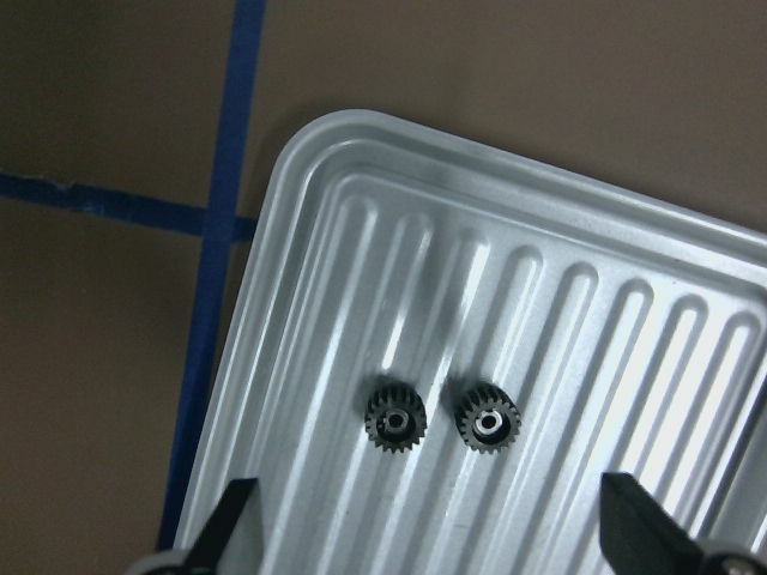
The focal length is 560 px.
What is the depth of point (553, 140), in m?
0.189
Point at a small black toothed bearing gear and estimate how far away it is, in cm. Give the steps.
Position in the image: (396, 416)
Endpoints: (396, 383), (396, 451)
Size in pixels = 451 - 383 = 68 px
Real size: about 2.3 cm
Depth = focal length * real size / size in pixels = 560 * 2.3 / 68 = 18.9 cm
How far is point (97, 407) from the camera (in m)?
0.205
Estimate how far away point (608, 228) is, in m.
0.191
